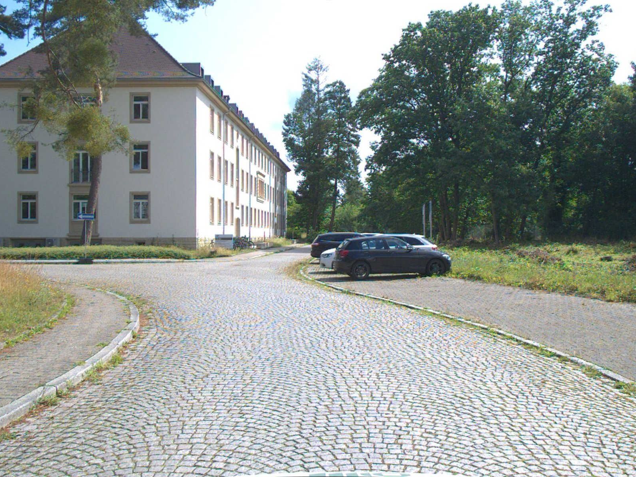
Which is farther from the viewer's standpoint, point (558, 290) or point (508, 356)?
point (558, 290)

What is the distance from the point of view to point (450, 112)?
2698 inches

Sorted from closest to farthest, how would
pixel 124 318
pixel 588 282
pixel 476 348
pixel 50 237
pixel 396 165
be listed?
1. pixel 476 348
2. pixel 124 318
3. pixel 588 282
4. pixel 50 237
5. pixel 396 165

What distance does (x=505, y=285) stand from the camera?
1895 cm

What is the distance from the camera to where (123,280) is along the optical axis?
2171 centimetres

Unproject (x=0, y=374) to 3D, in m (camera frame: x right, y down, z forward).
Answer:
(-3.36, 1.37, 6.84)

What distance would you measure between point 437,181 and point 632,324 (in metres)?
55.5

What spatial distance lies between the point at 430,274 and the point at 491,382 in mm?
16413

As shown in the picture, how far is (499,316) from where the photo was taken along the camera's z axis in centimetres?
1257

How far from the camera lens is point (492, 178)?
57832mm

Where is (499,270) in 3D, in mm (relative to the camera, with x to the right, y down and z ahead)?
(6031, 1024, 21231)

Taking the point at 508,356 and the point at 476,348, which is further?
the point at 476,348

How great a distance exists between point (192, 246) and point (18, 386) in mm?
41260

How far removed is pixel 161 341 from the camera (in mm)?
9451

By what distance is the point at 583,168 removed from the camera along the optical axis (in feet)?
219

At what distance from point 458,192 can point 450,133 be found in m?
6.99

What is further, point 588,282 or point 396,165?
point 396,165

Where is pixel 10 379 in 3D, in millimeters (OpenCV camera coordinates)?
(-3151, 1373, 6620)

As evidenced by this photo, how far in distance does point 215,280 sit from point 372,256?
18.0 ft

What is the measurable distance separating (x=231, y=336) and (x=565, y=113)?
62249 millimetres

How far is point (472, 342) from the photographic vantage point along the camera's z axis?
30.3 ft

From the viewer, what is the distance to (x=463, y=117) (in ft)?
187

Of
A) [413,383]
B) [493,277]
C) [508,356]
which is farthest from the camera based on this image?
[493,277]
